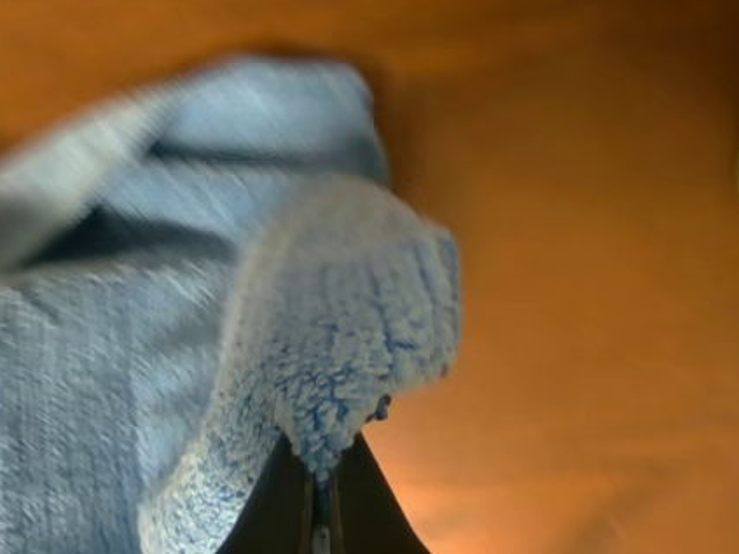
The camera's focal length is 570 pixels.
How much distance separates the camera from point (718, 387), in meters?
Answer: I'd estimate 0.243 m.
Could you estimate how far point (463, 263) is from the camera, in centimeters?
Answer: Roughly 24.3 cm from the viewpoint.
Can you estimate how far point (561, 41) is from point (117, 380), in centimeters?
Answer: Close to 22.8 cm.
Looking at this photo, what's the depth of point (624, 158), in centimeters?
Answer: 24.0 cm.
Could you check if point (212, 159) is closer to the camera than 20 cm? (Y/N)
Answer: N
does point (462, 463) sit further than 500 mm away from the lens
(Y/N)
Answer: N
